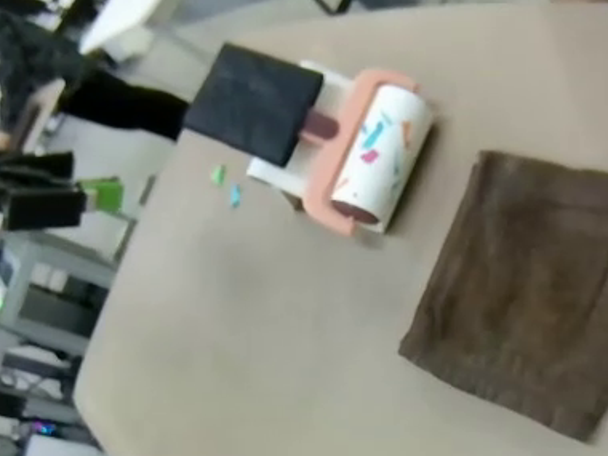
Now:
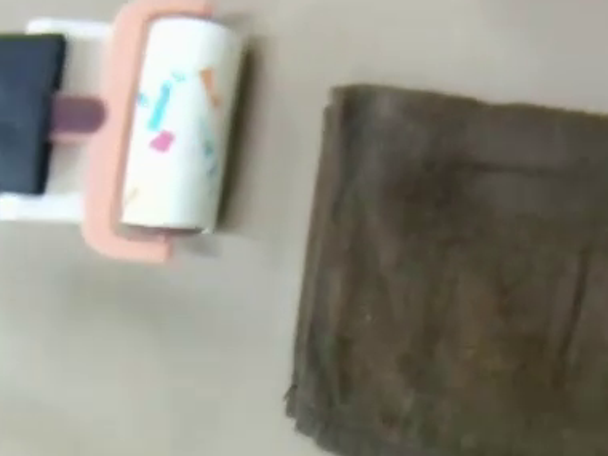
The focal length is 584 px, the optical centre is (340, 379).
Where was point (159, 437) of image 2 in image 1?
[296, 370]
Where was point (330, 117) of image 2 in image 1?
[475, 168]
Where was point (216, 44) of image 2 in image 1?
[416, 109]
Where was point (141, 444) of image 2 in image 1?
[280, 375]
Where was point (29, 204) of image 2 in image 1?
[271, 170]
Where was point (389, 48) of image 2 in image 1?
[520, 134]
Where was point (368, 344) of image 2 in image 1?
[467, 303]
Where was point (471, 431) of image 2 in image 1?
[520, 359]
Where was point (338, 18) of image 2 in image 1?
[493, 112]
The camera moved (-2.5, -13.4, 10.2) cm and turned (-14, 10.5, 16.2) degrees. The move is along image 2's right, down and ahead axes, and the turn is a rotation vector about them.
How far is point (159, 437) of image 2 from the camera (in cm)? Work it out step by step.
Match in image 1: (296, 370)
Lens distortion: too large to triangulate
Depth ≈ 35.0 cm
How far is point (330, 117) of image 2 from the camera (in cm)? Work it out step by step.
Match in image 1: (475, 168)
Lens distortion: too large to triangulate
Depth ≈ 24.5 cm
